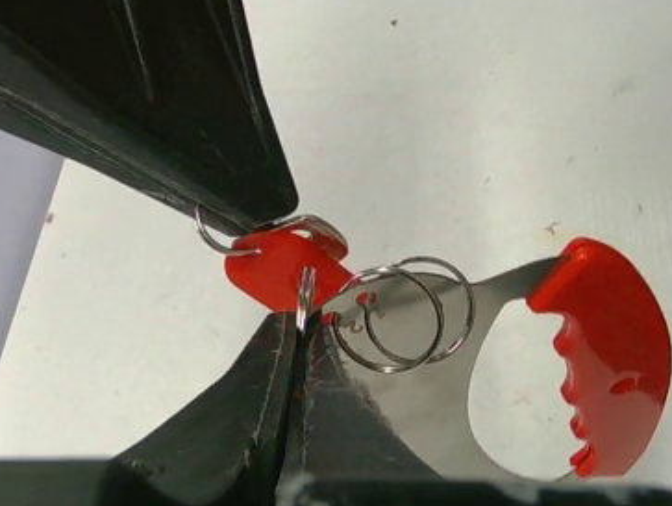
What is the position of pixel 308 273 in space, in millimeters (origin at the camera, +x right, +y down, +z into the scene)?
(-6, 4, 160)

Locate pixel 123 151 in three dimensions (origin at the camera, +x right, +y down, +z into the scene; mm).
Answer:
(-44, -21, 150)

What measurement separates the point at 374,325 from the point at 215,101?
0.195ft

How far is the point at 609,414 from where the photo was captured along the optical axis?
20.2 cm

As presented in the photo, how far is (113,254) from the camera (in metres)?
0.712

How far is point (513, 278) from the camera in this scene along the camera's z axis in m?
0.163

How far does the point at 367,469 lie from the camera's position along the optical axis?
77 mm

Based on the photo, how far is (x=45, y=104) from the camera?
14.3 centimetres

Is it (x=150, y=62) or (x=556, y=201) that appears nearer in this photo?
(x=150, y=62)

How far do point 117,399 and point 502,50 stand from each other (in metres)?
0.411

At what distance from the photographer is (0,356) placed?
76.0 cm

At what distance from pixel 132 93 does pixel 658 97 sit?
0.362 meters

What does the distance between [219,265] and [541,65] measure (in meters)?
0.293

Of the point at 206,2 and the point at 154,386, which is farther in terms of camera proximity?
the point at 154,386

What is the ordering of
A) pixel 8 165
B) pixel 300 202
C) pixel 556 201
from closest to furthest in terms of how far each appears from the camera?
pixel 556 201 → pixel 300 202 → pixel 8 165

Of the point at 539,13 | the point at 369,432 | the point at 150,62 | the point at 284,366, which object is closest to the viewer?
the point at 369,432

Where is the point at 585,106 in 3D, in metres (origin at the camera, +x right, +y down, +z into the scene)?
(0.154, -0.090, 0.452)

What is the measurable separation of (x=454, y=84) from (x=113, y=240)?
38.0cm

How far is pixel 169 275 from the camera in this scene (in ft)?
2.096

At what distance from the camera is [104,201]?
2.539 feet

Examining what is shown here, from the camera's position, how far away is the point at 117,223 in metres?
0.733

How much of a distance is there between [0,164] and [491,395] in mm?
659

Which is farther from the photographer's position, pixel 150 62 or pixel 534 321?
pixel 534 321
